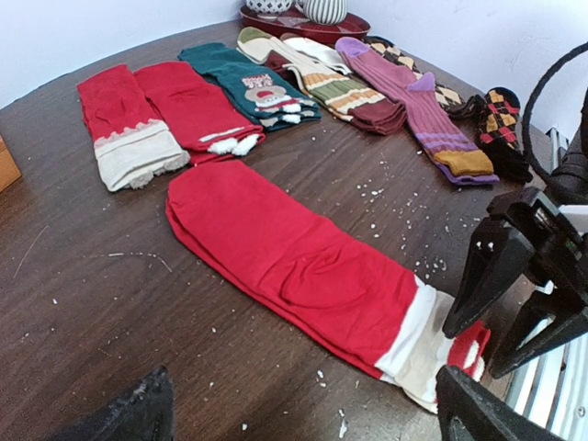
### How far back from the lens is the surface at <386, 29>? Tell me briefly.
Maybe 25.3 inches.

### depth of the surface at <563, 142>
Tell me briefly.
Maybe 18.8 inches.

### Distance of the surface at <275, 231> relative to the surface at <96, 104>? Answer in a sentence.
My estimate is 11.5 inches.

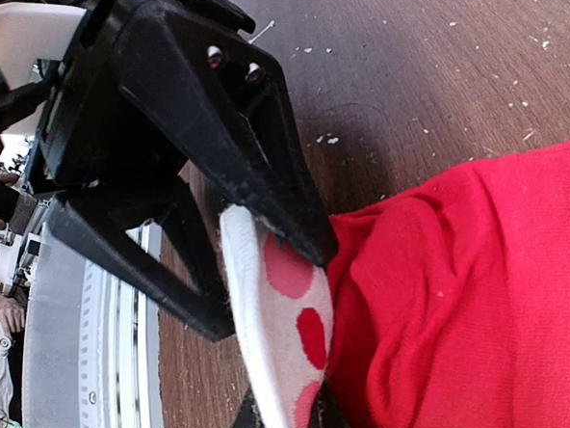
### How far back from the lens is the surface at <259, 90>? Tell me briefly.
Maybe 4.2 inches.

### depth of the surface at <242, 274>
Tell me briefly.
Maybe 3.2 inches.

### Distance of the surface at <259, 90> relative to the surface at <521, 59>? Answer in a sentence.
My estimate is 3.7 inches.

